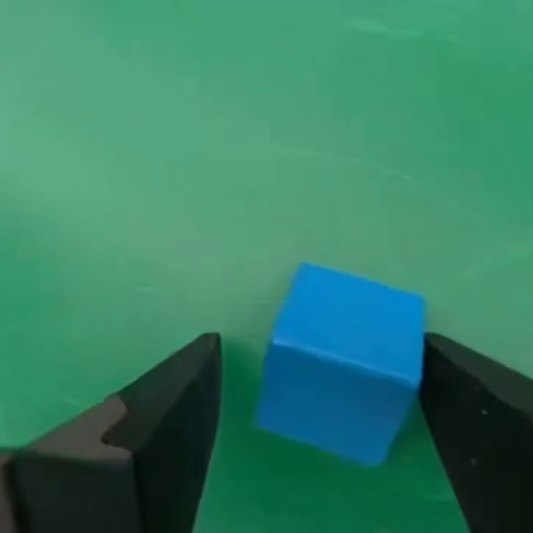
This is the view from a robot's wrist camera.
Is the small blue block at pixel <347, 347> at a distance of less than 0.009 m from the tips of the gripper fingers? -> no
